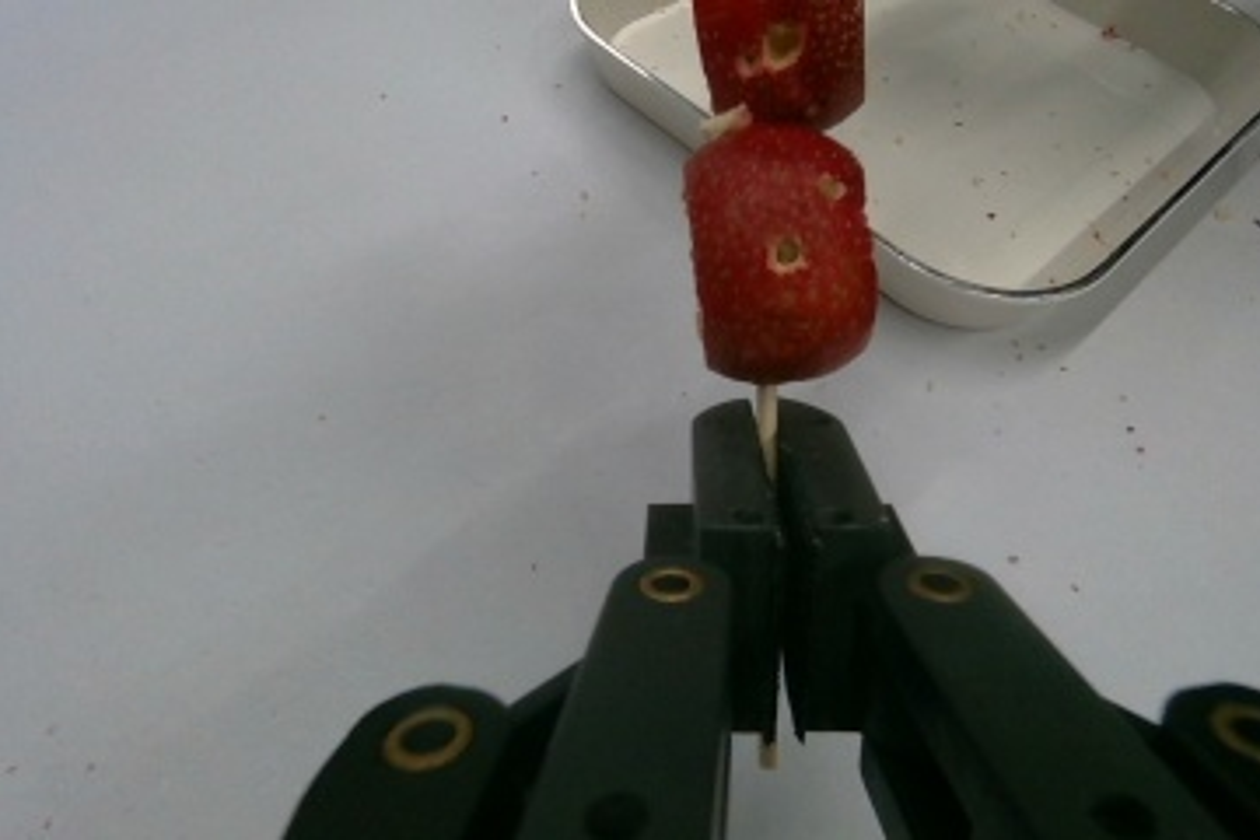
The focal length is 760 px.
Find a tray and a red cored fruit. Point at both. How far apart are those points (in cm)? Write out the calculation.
Tray: at (1055, 131), depth ≈ 19.9 cm
Red cored fruit: at (771, 180), depth ≈ 8.1 cm
Offset in the image plane ≈ 10.3 cm
Depth offset = 19.9 - 8.1 = 11.8 cm
Straight-line distance = √(offset in the image plane² + depth offset²) = √(10.3² + 11.8²) = 15.7 cm
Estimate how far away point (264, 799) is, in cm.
10.8
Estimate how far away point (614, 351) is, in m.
0.155
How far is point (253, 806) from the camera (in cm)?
10.7
